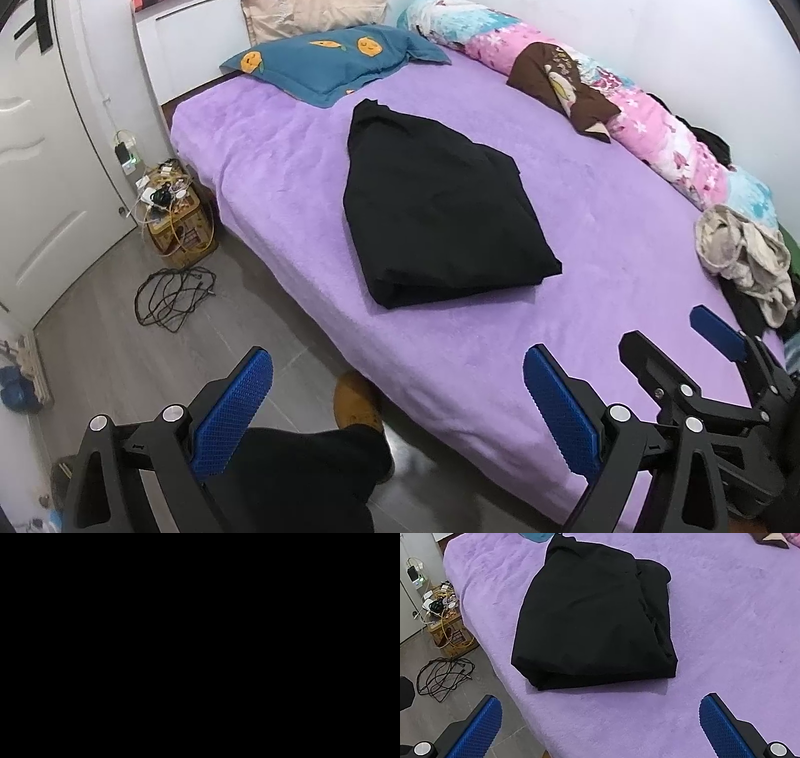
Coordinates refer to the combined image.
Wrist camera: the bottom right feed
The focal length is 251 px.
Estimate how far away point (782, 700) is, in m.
0.309
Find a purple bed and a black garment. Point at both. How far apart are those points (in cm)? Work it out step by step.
Purple bed: at (766, 642), depth ≈ 40.5 cm
Black garment: at (597, 617), depth ≈ 37.2 cm
Gap across the image ≈ 32.8 cm
Depth gap = 40.5 − 37.2 = 3.3 cm
Straight-line distance = √(gap across the image² + depth gap²) = √(32.8² + 3.3²) = 33.0 cm
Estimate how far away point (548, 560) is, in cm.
58.8
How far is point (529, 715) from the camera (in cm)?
39.1
